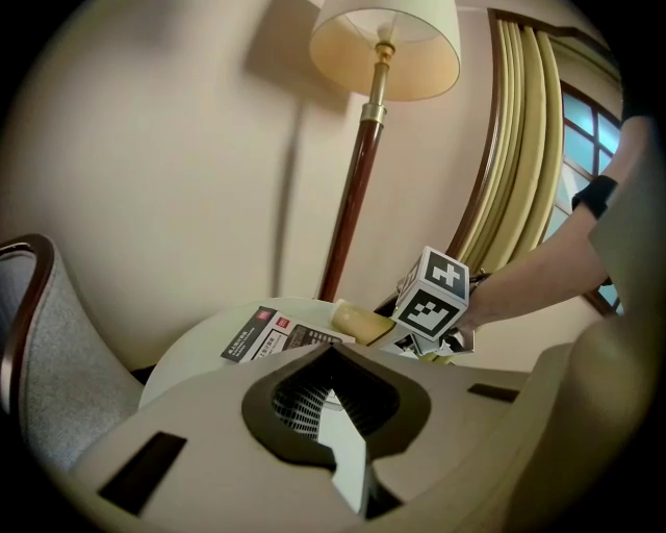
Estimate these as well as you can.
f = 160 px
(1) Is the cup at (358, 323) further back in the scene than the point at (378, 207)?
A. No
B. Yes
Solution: A
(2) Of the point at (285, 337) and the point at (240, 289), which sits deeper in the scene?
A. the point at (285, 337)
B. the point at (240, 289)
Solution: B
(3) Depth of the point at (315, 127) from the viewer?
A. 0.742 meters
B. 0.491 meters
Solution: B
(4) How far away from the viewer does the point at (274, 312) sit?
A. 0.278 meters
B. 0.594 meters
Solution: A
